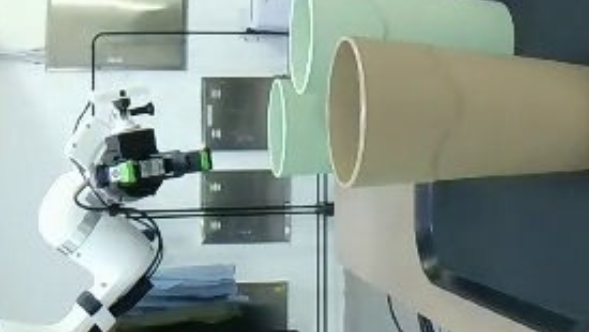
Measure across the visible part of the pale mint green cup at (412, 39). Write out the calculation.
Actual span ≈ 17.0 cm
Edges: (290, 39), (512, 39)
Span in pixels = 512 - 290 = 222 px
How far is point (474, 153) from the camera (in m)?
0.424
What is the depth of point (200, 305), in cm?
440.6
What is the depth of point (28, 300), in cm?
439.1
